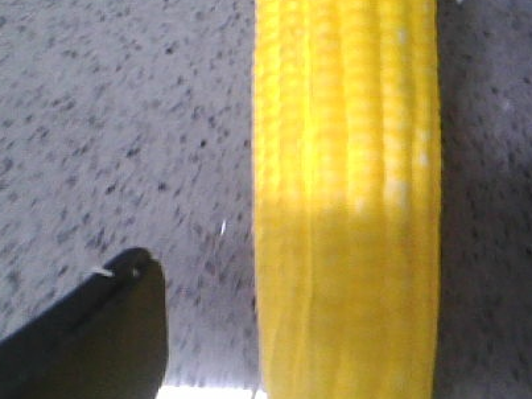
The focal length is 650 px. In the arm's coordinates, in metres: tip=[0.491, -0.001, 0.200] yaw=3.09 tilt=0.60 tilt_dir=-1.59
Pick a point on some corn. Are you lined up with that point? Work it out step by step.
Corn: pixel (346, 58)
Going straight down, the gripper lands at: (374, 287)
Gap right in the image ≈ -0.006 m
Gap up in the image ≈ 0.053 m
Image right, in the arm's axes = (cos(yaw), sin(yaw)) = (cos(3.09), sin(3.09)) = (-0.999, 0.052)
Image up, in the arm's axes = (-sin(yaw), cos(yaw)) = (-0.052, -0.999)
Move = gap right × image right + gap up × image up = -0.006 × (-0.999, 0.052) + 0.053 × (-0.052, -0.999) = (0.003, -0.053) m
Goal = tip + move = (0.491, -0.001) + (0.003, -0.053) = (0.494, -0.054) m
Distance to move = √(0.003² + (-0.053)²) = 0.053 m
Lined up (within 0.02 m)? 0.053 ≥ 0.02, so no
